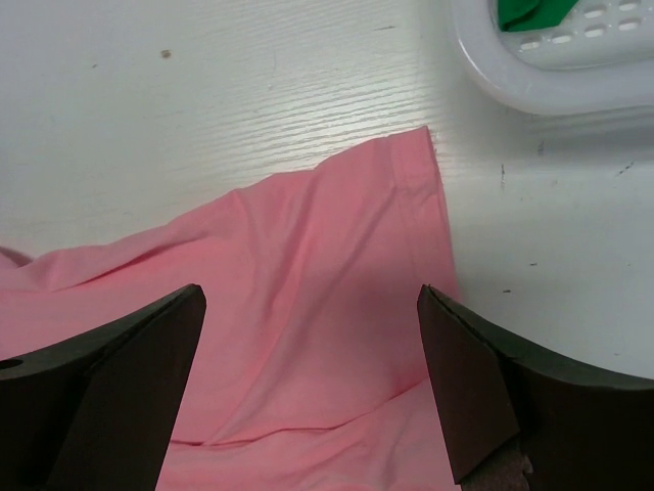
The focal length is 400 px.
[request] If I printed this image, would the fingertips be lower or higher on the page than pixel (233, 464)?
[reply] In the image, the fingertips appear higher than pixel (233, 464).
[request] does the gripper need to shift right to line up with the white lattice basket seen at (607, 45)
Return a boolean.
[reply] True
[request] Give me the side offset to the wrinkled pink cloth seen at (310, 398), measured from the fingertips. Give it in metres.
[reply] 0.006 m left, more or less.
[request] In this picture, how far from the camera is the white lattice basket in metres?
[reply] Roughly 0.209 m.
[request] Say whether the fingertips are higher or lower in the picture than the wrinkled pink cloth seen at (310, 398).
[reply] The fingertips are higher in the picture.
